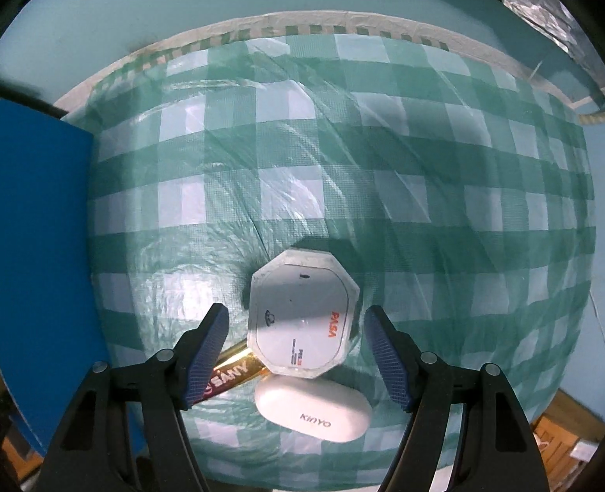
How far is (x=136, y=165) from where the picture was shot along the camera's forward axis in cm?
13.5

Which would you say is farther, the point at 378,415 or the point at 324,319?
the point at 378,415

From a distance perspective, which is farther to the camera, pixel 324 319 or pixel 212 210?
pixel 212 210

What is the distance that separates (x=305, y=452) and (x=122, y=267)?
203mm

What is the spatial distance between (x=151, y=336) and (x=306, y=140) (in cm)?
17.0

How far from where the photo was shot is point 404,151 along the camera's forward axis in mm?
128

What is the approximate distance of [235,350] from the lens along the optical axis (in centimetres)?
13.3

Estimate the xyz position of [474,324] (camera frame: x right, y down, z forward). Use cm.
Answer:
(12.1, 5.4, 13.0)

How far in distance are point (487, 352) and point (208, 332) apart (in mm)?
191

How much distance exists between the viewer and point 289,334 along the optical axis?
115 millimetres

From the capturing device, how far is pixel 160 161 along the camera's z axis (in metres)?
0.134

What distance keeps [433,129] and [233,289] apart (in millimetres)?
162

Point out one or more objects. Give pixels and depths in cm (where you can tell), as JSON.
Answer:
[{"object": "crinkled silver foil sheet", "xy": [569, 30]}, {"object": "green-and-white checked cloth", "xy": [382, 198], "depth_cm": 13.1}, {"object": "octagonal white case", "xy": [302, 318], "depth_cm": 11.4}, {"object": "plain teal wall", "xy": [187, 22]}]

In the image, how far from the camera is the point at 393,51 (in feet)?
0.402

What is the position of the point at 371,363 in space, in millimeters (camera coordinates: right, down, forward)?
(44, 74, 136)

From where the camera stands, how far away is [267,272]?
0.375ft

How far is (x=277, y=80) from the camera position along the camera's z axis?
0.421 ft
